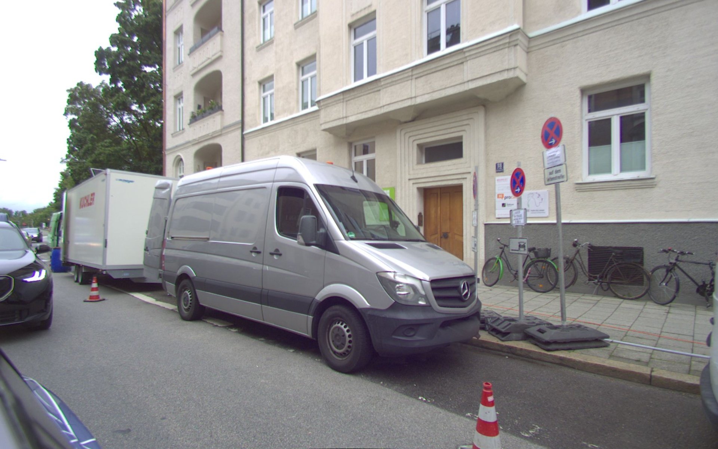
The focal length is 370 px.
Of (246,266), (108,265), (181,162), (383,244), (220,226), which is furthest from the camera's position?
(181,162)

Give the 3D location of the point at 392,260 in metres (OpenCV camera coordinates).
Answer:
(0.38, 0.36, 3.68)

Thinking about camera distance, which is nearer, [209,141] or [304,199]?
[304,199]

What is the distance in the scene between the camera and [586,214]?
26.2ft

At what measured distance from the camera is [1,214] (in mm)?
19947

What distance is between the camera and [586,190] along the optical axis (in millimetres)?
8004

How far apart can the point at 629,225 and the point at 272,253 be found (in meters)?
7.03

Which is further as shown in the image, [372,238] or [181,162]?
[181,162]

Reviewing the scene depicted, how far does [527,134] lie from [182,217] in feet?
25.5

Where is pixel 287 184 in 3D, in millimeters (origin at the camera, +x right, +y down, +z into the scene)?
(-868, -497, 4889)

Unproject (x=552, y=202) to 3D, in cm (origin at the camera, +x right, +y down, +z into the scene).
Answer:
(452, -45, 846)

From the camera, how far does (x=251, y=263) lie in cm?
503

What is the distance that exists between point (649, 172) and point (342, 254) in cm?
703

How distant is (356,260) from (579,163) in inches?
262

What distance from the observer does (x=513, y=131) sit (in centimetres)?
907

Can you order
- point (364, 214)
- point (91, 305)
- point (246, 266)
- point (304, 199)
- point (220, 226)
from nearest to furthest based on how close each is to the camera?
1. point (304, 199)
2. point (246, 266)
3. point (220, 226)
4. point (364, 214)
5. point (91, 305)

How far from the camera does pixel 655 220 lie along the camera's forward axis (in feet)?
23.5

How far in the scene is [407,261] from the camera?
374 cm

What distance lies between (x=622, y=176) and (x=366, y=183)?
5.70m

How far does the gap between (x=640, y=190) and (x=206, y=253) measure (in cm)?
822

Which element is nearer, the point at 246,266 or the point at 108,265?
the point at 246,266

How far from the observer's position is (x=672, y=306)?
259 inches

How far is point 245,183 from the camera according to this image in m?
5.56
